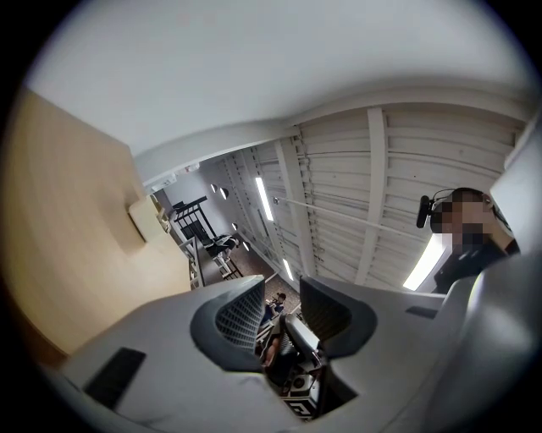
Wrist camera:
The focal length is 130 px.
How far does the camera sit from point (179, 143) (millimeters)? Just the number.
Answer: 974
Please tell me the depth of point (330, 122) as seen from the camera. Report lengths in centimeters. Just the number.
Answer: 125.4
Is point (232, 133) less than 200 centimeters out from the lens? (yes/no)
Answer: Yes.
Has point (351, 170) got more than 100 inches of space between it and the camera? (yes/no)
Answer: No.
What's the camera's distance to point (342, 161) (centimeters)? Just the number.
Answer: 141.0
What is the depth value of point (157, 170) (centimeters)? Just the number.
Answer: 94.1
